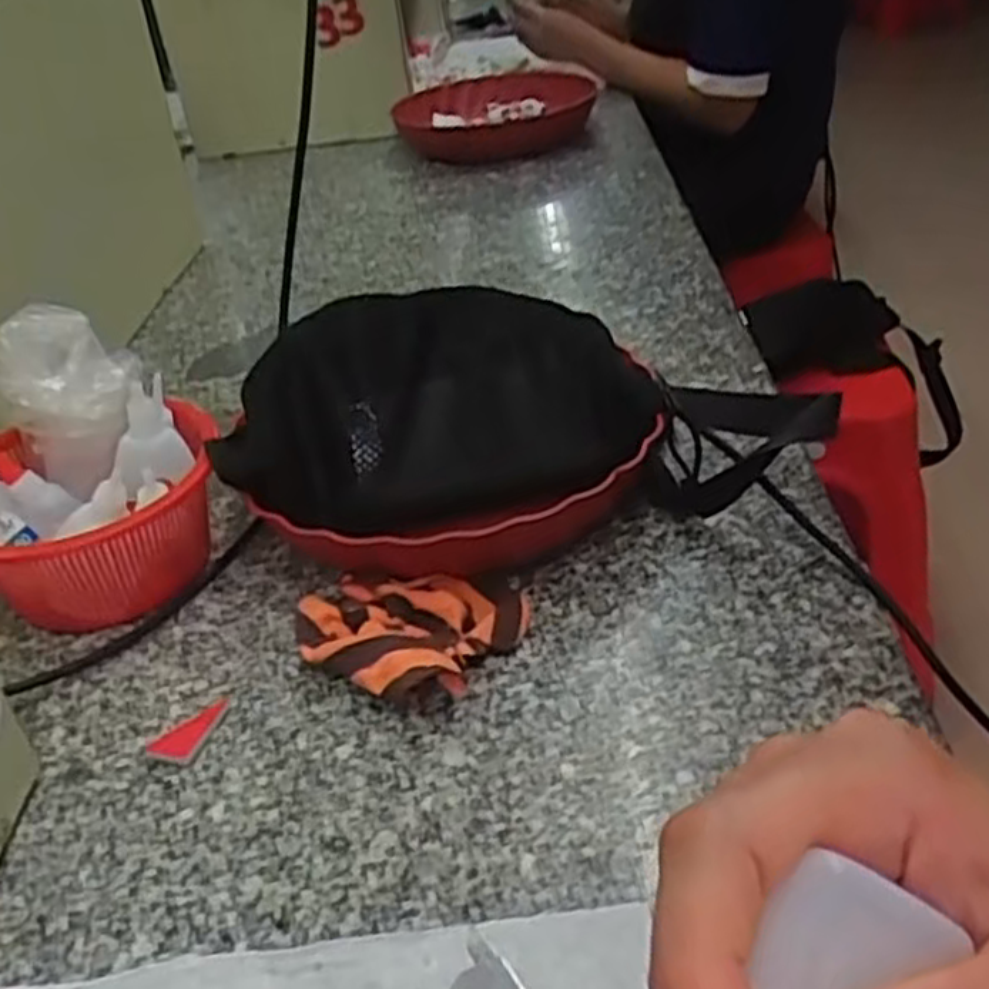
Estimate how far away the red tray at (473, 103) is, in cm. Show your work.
Edge pixels: (395, 128), (597, 95)
True size ≈ 24.2 cm
Size in pixels = sqrt((597 - 395)^2 + (128 - 95)^2) = 205 px
Focal length ≈ 1030 px
Distance = focal length * true size / size in pixels = 1030 * 24.2 / 205 = 121.6 cm
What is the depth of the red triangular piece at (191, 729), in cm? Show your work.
Edge pixels: (147, 756), (228, 704)
True size ≈ 4.5 cm
Size in pixels = sqrt((228 - 147)^2 + (756 - 704)^2) = 96 px
Distance = focal length * true size / size in pixels = 1030 * 4.5 / 96 = 48.3 cm
